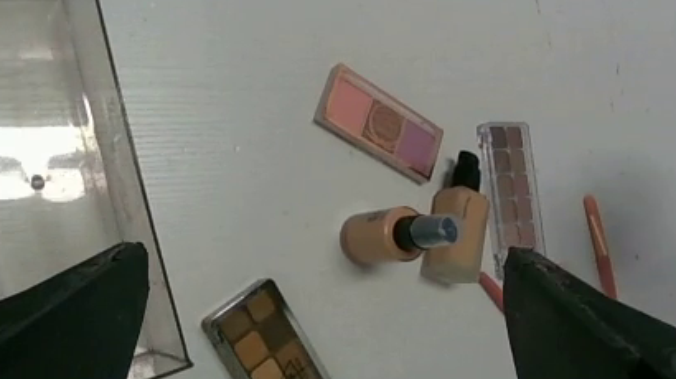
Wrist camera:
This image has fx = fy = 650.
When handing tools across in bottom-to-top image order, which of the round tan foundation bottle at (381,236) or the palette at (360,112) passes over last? the palette
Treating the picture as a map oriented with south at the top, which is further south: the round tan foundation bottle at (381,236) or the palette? the palette
